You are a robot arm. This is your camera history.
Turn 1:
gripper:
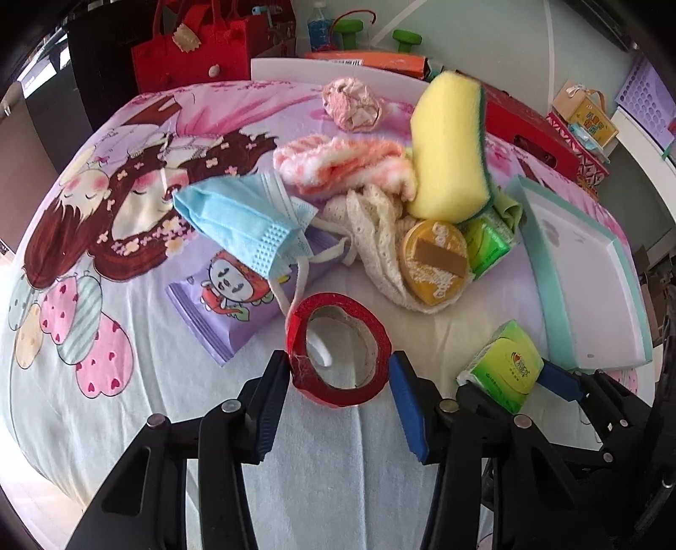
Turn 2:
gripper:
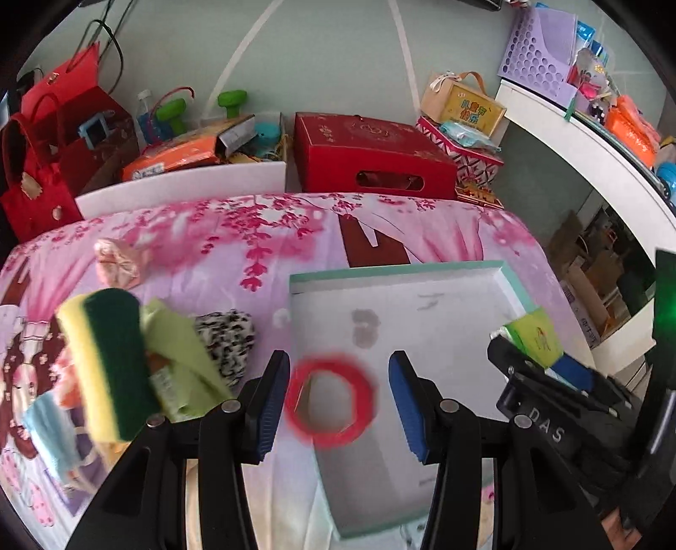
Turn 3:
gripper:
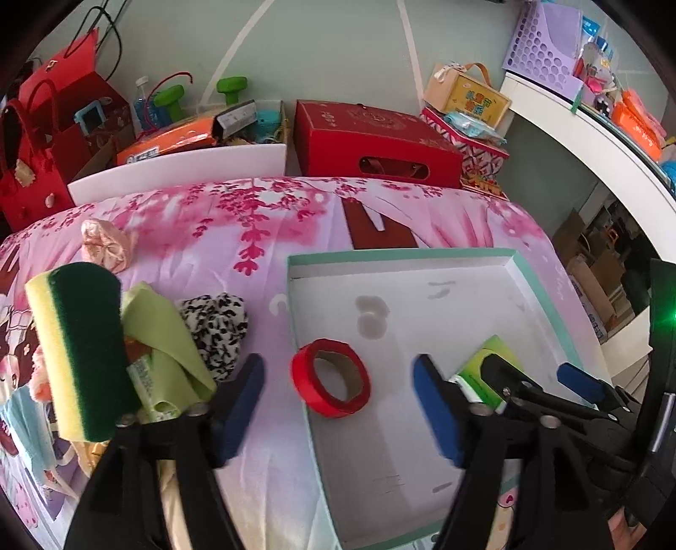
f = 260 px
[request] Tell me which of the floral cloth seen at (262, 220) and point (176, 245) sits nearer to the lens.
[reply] point (176, 245)
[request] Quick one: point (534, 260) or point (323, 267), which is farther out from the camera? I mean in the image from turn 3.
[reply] point (534, 260)
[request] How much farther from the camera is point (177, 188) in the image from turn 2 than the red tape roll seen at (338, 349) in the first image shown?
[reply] 18.2 cm
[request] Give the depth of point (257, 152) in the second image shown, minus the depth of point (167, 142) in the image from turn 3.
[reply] 17.8 cm
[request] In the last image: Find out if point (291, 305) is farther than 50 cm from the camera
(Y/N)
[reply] N
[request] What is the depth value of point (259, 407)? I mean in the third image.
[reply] 16.7 cm
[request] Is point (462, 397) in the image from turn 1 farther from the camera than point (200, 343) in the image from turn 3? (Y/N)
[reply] N
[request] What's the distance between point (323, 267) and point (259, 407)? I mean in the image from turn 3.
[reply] 13.2 cm
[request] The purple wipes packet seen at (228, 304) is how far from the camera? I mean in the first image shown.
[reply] 12.8 cm
